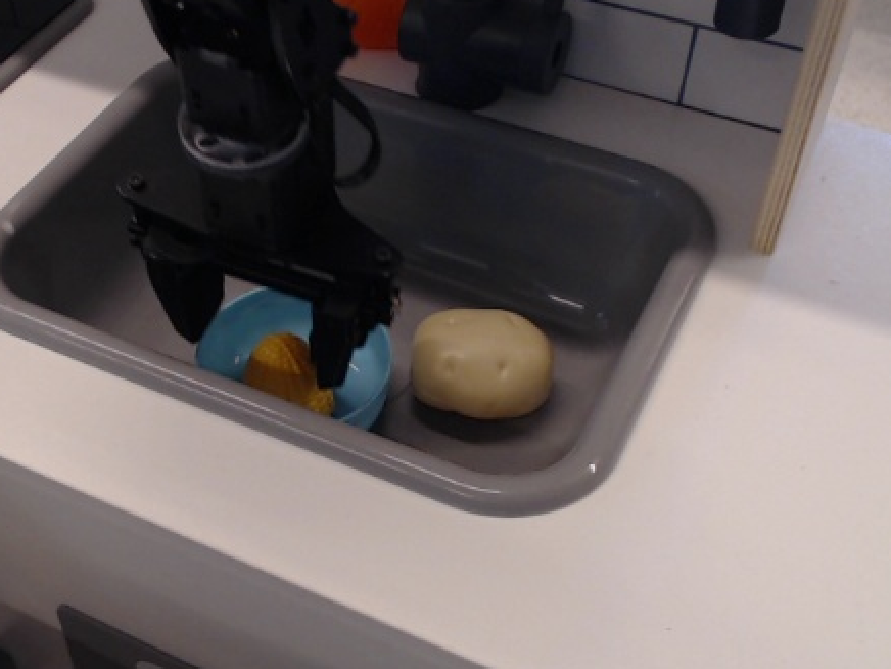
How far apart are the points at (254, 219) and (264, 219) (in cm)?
0.4
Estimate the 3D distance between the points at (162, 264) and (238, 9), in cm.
13.5
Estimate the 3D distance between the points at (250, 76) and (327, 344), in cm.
11.3
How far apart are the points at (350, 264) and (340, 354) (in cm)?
4.1
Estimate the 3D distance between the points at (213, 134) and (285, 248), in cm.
5.0
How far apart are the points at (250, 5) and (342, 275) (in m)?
0.116
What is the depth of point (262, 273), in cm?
43.3
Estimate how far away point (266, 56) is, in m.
0.350
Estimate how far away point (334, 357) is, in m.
0.437
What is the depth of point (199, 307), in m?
0.467
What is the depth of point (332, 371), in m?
0.446
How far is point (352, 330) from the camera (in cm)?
42.1
